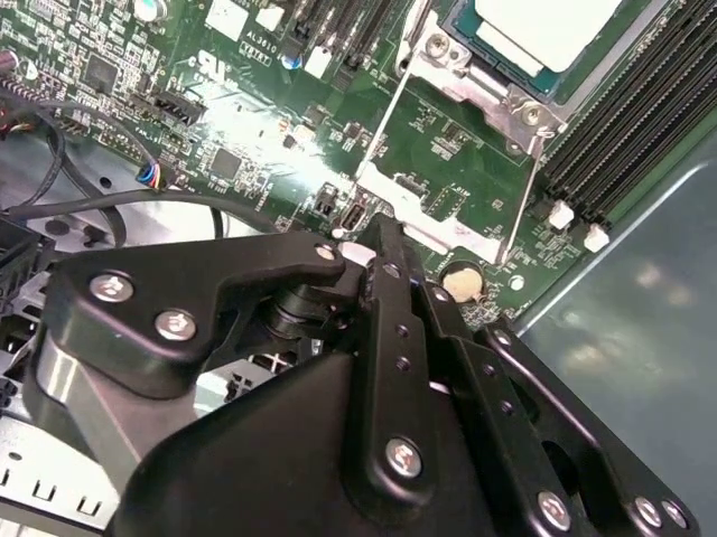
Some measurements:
Camera-to-pixel (244, 157) range (cm)? Leave out the unit.
=> 19.4
Pixel (287, 95) or the cpu near (548, 25): which one is farther away from the camera?
=> pixel (287, 95)
Tell me if pixel (141, 104) is farther away than pixel (617, 503). Return a boolean.
=> True
Depth check: which is nearer the camera, pixel (398, 457) or pixel (33, 331)?
=> pixel (398, 457)
Length of the straight line joining pixel (133, 143) and the cpu near (548, 25) (cm)? Leave out the unit.
=> 17.2
What's the depth of pixel (133, 143) in this frame (cm)? Leave out the unit.
=> 19.2
